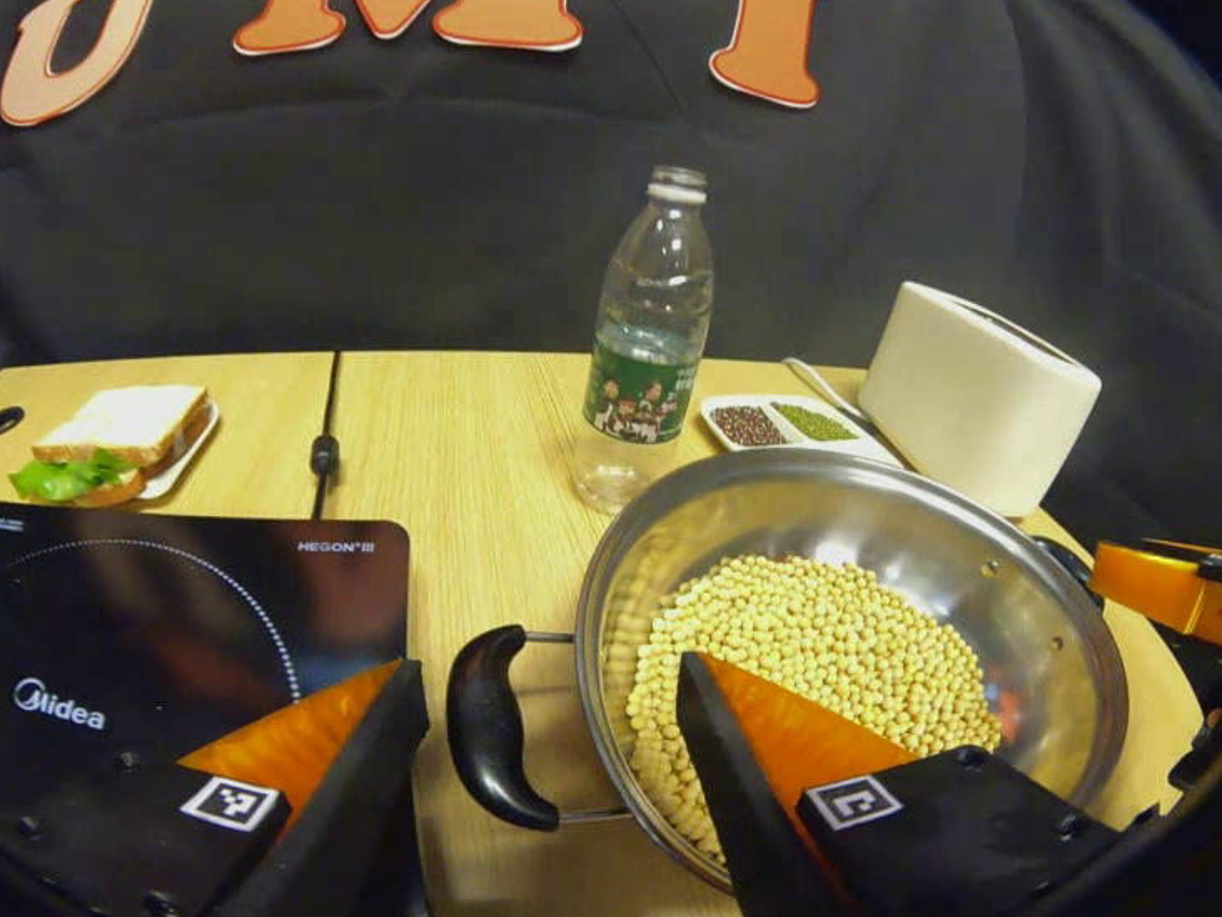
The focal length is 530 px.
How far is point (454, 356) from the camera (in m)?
0.48
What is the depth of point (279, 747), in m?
0.09
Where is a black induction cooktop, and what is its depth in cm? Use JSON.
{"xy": [124, 632], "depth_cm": 13.2}
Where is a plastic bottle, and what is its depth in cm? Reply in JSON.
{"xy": [648, 339], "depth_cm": 24.5}
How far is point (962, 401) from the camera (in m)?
0.31
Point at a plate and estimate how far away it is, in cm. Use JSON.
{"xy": [182, 460], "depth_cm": 27.4}
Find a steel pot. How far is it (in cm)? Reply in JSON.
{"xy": [867, 485], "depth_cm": 23.5}
